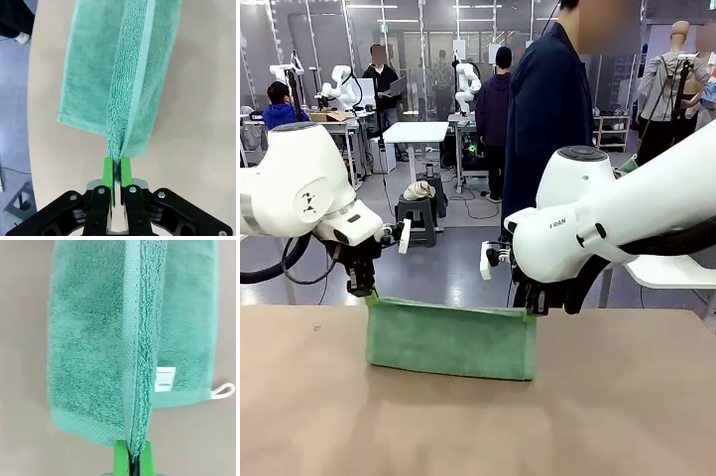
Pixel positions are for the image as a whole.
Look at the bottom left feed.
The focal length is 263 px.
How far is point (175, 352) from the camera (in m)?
0.275
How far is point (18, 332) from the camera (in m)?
0.231
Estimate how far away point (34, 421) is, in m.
0.258
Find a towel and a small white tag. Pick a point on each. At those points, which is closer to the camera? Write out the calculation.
Towel: pixel (131, 323), depth ≈ 12.7 cm
Small white tag: pixel (165, 378), depth ≈ 27.9 cm
Depths: 12.7 < 27.9
Answer: towel
